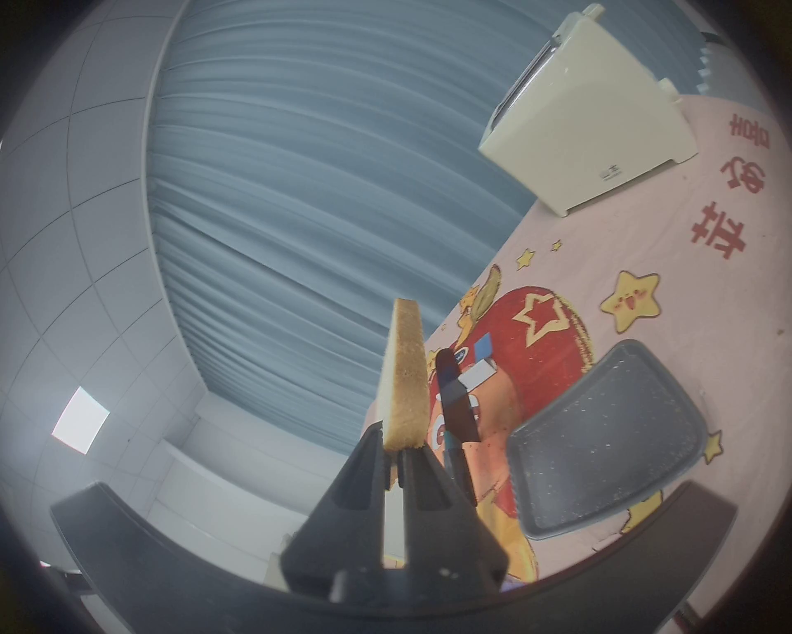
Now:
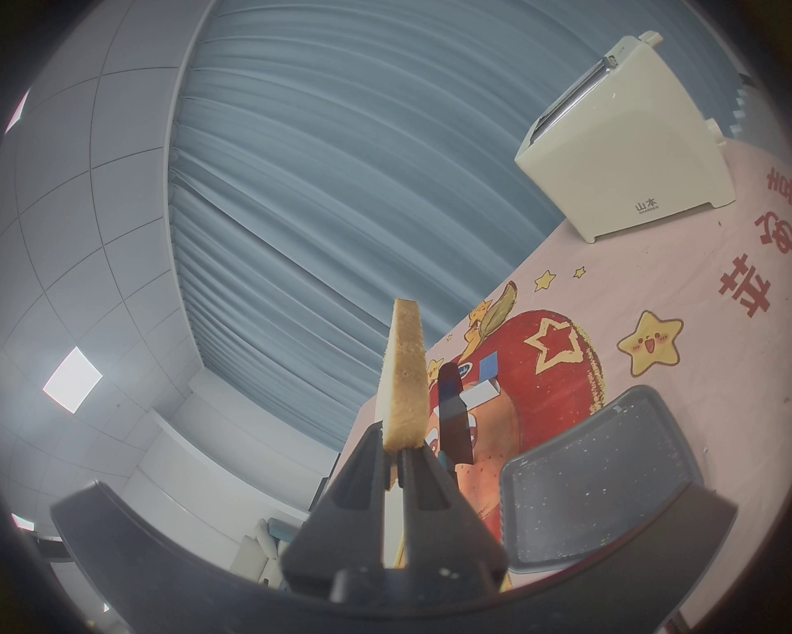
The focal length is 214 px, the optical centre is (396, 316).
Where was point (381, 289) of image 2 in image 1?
[373, 291]
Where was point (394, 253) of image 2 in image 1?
[380, 253]
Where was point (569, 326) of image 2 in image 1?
[553, 297]
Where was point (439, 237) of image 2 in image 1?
[423, 232]
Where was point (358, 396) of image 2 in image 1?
[366, 400]
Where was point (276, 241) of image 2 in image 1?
[264, 257]
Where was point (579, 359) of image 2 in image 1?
[566, 326]
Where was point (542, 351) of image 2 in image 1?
[530, 324]
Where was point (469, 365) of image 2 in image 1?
[465, 350]
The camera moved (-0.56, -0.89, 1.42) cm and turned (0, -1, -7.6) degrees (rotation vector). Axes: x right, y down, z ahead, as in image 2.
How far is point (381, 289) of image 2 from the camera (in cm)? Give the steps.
Same point in image 1: (373, 291)
Lens distortion: small
Corrected for the turn = (373, 291) rotated by (0, 1, 7.6) degrees = (380, 288)
Shift in x = 380 − 381 = -1 px, too small to triangulate
Estimated depth ≈ 107.9 cm
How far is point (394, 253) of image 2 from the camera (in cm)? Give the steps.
Same point in image 1: (380, 253)
Lens distortion: small
Corrected for the turn = (380, 253) rotated by (0, 1, 7.6) degrees = (392, 252)
Shift in x = 392 − 394 = -2 px, too small to triangulate
Estimated depth ≈ 96.7 cm
